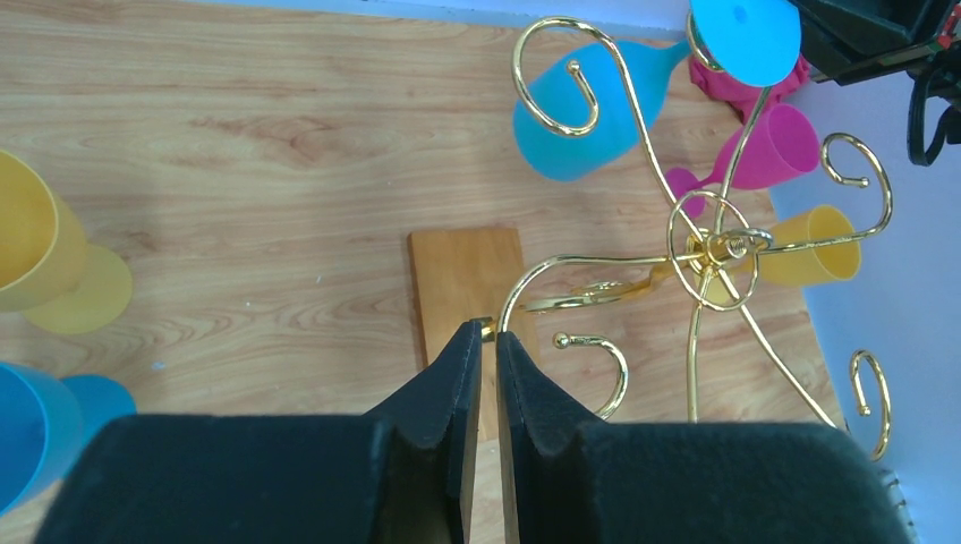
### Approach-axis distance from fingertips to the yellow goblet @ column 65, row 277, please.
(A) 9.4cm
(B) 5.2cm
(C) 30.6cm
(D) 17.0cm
(A)

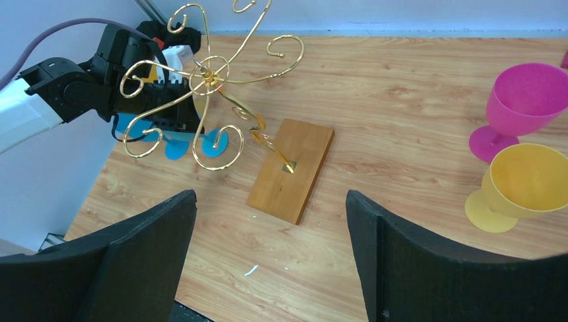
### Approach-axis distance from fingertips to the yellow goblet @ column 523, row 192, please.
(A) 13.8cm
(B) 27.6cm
(A)

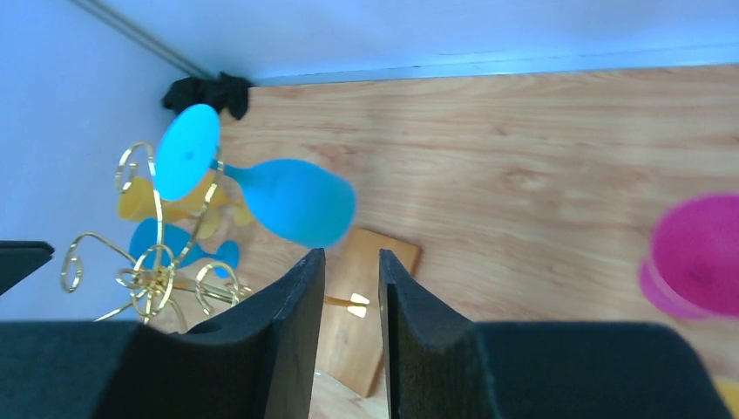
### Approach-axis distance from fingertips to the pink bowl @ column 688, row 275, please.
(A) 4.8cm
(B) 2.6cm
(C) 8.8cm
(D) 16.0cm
(A)

